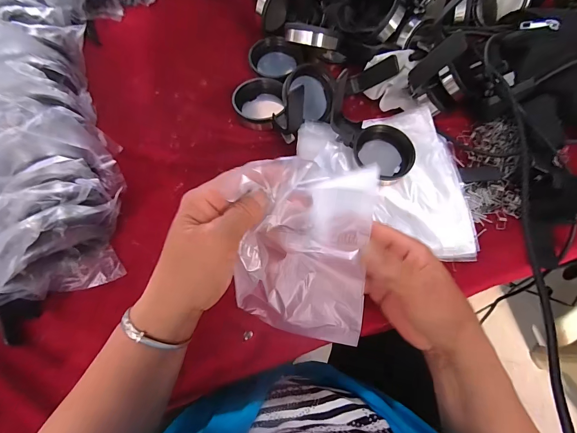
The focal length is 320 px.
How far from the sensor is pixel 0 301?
29.3 cm

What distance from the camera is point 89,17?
484 mm

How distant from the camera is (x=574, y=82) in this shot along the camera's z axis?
375mm

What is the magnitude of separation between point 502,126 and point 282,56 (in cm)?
30.4

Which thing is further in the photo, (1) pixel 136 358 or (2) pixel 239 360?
(2) pixel 239 360

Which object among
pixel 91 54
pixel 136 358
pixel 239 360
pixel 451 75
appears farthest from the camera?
pixel 91 54

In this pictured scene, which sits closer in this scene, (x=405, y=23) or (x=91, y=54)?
(x=405, y=23)

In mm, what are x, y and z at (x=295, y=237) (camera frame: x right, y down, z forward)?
(6, 18, 246)

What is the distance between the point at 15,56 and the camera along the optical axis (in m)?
0.360

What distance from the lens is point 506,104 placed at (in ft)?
1.270

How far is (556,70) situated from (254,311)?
451 millimetres

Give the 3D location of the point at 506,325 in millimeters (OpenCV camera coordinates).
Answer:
(722, 362, 986)

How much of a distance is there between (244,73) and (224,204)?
0.292 meters

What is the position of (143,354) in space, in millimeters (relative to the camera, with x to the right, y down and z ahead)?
(-101, 97, 219)

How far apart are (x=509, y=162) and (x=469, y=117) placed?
0.081 metres

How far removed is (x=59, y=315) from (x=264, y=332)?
21.4cm

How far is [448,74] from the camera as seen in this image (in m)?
0.387

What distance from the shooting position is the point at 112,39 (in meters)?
0.481

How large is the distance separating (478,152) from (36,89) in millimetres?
503

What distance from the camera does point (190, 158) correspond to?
406 mm

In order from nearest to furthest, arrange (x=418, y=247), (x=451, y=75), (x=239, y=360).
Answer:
(x=418, y=247)
(x=239, y=360)
(x=451, y=75)

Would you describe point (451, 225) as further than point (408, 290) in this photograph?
Yes

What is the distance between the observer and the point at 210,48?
1.589 feet
